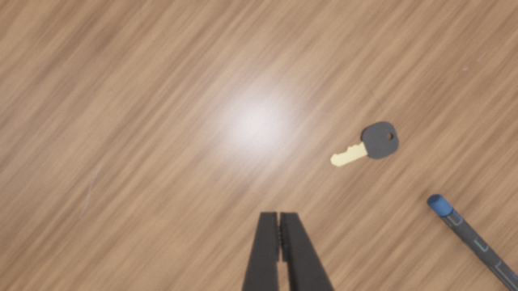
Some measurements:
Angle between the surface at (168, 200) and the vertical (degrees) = 90
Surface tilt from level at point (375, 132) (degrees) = 0
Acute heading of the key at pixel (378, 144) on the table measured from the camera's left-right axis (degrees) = 23
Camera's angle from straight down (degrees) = 6
